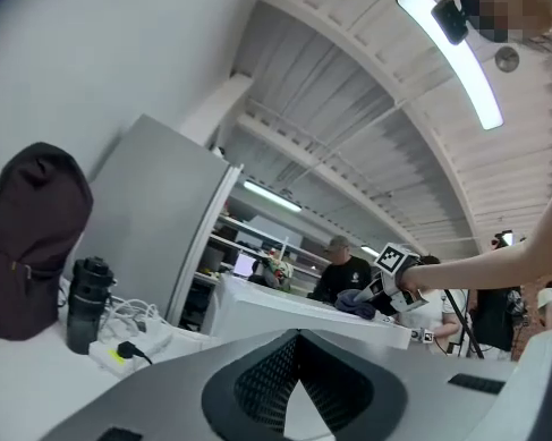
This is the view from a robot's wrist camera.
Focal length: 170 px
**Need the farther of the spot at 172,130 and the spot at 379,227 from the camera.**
spot at 379,227

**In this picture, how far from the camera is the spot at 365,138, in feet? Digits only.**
6.2

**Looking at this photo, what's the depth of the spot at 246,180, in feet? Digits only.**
10.3

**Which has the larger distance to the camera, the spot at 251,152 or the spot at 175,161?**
spot at 251,152

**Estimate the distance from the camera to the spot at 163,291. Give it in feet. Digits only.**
2.1

